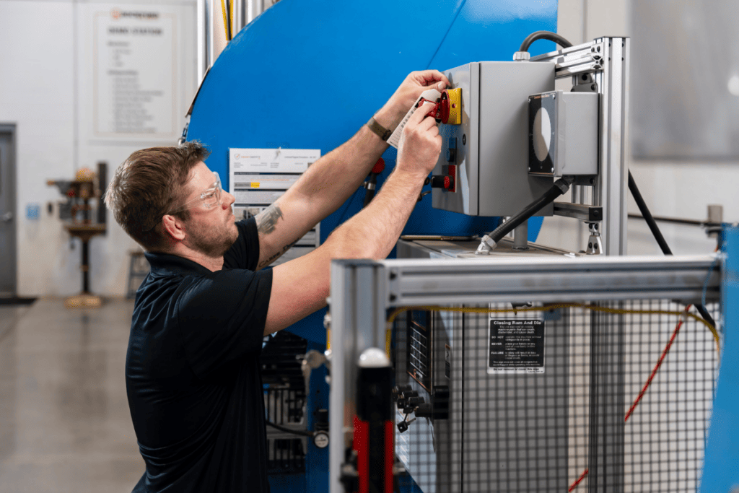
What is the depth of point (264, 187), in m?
1.76
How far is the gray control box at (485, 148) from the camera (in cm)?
140.9
